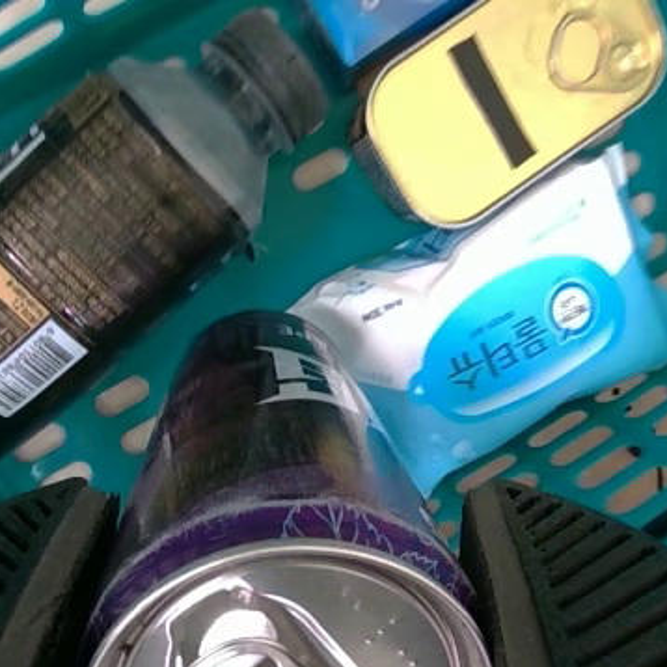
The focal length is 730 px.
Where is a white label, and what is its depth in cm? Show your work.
Pixel: (38, 362)
Edges: (5, 359), (34, 395)
Size in the image = √((34 - 5)² + (395 - 359)²) = 46 px
True size ≈ 1.3 cm
Distance from the camera = focal length · true size / size in the image = 730 · 1.3 / 46 = 20.6 cm
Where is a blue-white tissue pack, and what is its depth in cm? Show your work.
Pixel: (468, 330)
Edges: (457, 231), (554, 409)
Size in the image = √((554 - 457)² + (409 - 231)²) = 203 px
True size ≈ 7.2 cm
Distance from the camera = focal length · true size / size in the image = 730 · 7.2 / 203 = 25.9 cm
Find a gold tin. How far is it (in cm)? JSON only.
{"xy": [522, 82], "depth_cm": 23.3}
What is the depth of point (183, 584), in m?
0.090
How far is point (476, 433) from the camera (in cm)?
25.6
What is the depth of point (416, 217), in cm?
24.3
